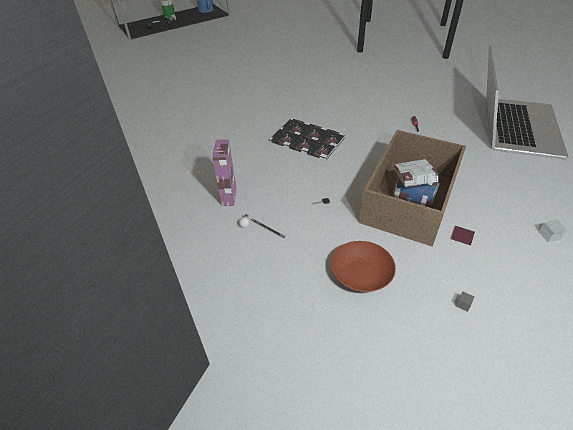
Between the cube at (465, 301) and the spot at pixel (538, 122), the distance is 86.4 centimetres.
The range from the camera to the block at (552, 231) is 102.1 centimetres.
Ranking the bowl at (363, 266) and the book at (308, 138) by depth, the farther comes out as the book.
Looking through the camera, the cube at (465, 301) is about 89.8 centimetres away.
